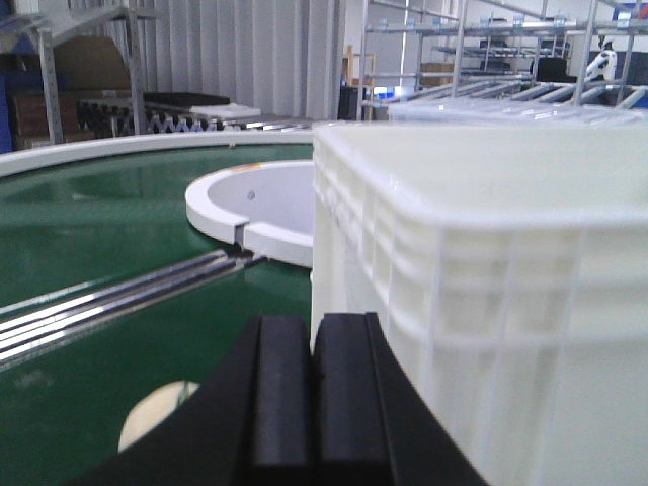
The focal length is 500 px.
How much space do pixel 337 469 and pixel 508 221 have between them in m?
0.131

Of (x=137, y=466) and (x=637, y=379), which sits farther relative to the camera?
(x=637, y=379)

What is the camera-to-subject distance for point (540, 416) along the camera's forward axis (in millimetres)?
218

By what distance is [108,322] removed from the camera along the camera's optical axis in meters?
0.550

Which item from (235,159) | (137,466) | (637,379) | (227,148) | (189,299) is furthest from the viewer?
(227,148)

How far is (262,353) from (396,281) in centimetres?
13.3

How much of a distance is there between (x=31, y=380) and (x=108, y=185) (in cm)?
72.6

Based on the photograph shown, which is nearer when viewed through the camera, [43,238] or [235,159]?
[43,238]

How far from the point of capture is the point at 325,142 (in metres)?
0.379

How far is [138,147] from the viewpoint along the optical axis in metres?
1.523

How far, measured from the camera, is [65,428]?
0.393 m

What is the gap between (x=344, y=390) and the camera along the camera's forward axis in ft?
0.294

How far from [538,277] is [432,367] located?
0.180 ft

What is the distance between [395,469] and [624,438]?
23.0 cm

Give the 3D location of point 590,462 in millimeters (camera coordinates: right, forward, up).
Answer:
(134, 240, -115)

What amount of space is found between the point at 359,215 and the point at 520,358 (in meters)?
0.117

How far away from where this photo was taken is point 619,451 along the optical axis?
0.794ft

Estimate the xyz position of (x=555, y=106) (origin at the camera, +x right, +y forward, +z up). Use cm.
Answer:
(64.2, 132.4, 30.1)

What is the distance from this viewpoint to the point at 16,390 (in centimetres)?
43.5

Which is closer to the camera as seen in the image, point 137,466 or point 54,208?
point 137,466

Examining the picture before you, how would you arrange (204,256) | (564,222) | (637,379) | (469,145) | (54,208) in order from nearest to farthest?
(564,222) → (637,379) → (469,145) → (204,256) → (54,208)

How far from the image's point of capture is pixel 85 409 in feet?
1.360

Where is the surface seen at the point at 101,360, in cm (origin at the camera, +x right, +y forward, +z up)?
(-19.9, 48.0, -13.3)
